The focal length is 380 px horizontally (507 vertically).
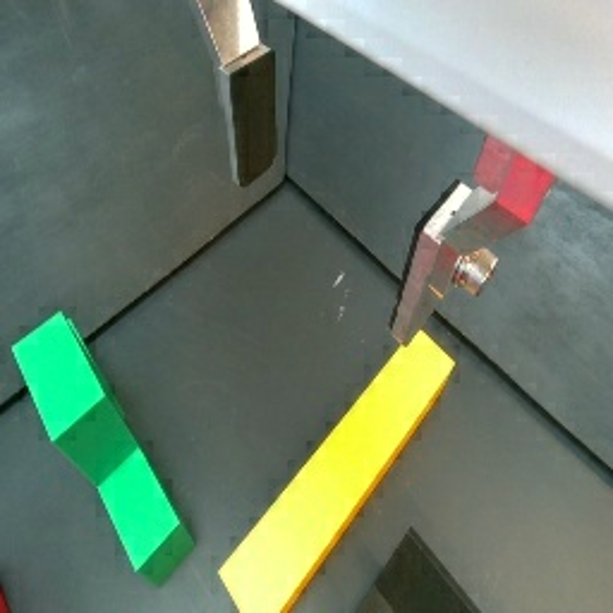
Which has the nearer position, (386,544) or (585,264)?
(386,544)

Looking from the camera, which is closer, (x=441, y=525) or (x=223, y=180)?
(x=441, y=525)

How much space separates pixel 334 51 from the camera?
36.5 cm

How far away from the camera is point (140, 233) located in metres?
0.355

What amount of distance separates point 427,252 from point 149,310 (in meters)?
0.306

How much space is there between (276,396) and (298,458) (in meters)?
0.044

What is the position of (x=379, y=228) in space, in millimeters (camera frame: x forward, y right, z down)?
(376, 80, -61)

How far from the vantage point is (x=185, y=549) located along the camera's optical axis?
9.94 inches

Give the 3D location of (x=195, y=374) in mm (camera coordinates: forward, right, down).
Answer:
(325, -90, 43)

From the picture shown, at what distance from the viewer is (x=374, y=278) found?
1.239 feet

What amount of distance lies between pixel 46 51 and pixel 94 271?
14.0 centimetres

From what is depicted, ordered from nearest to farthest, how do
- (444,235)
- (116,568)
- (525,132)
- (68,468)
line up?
(525,132) < (444,235) < (116,568) < (68,468)

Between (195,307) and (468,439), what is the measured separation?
255 mm

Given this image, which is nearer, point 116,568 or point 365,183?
point 116,568

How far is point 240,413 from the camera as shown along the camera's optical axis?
0.309 meters

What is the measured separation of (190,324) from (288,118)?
0.684 ft

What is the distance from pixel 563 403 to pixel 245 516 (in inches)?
10.23

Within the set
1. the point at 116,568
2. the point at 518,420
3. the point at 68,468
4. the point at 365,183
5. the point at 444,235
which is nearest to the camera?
the point at 444,235

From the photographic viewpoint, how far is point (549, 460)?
292 millimetres

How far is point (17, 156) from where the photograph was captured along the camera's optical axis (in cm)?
30.2

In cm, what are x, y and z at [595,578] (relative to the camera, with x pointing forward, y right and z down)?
(25.5, 20.2, 13.8)

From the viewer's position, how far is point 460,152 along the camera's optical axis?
0.315 m

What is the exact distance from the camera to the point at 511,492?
281 millimetres
